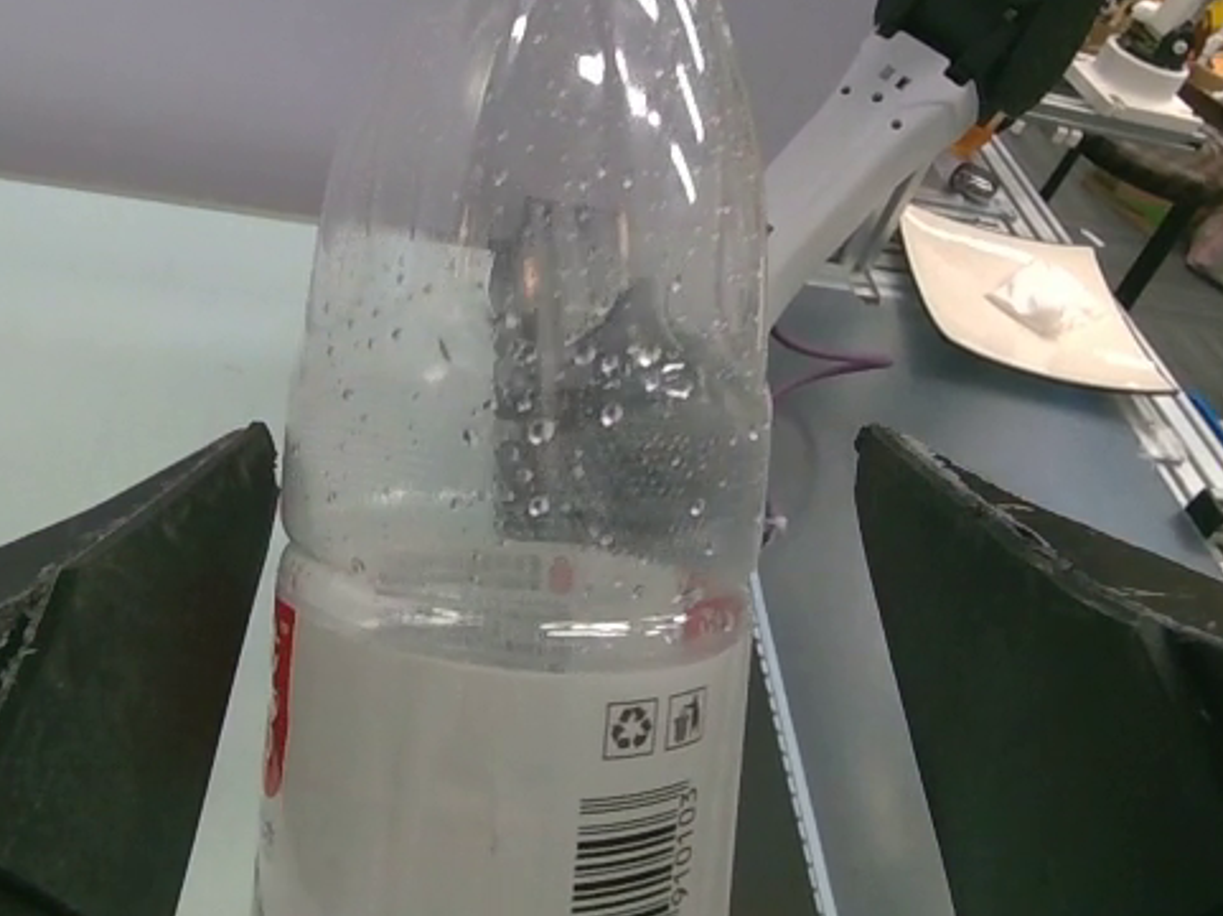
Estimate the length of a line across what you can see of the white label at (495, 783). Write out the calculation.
True size ≈ 5.7 cm
Edges: (269, 771), (736, 797)
Apparent size = √((736 − 269)² + (797 − 771)²) = 468 px
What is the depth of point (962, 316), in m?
0.870
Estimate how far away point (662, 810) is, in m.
0.111
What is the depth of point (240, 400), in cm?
62.6
